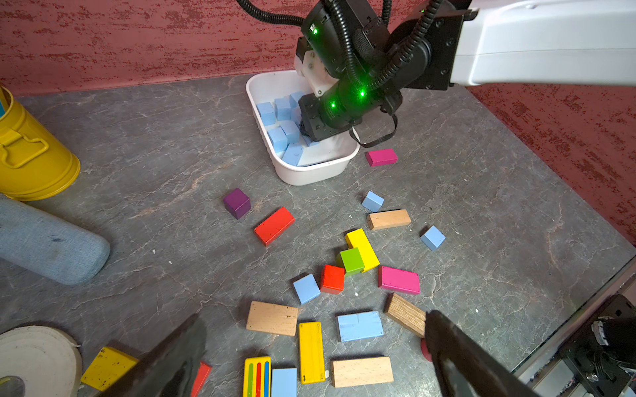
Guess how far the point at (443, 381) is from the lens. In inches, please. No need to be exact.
Estimated at 3 inches.
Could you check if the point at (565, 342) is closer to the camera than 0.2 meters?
no
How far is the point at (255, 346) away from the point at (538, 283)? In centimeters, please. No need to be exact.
About 48 centimeters, straight-line.
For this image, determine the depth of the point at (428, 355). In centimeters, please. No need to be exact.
Close to 30 centimeters.
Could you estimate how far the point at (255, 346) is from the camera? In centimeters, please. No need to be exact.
It's 28 centimeters away.
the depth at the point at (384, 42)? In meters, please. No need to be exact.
That's 0.25 meters.
